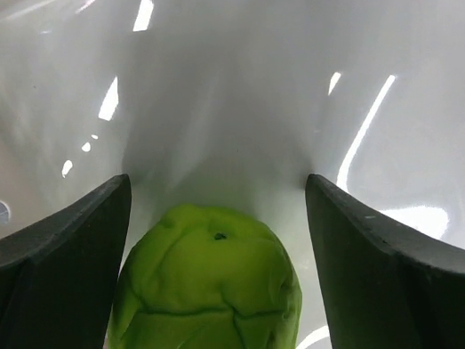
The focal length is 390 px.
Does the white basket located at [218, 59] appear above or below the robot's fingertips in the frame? above
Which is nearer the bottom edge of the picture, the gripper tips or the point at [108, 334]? the point at [108, 334]
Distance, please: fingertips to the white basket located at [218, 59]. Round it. 5cm
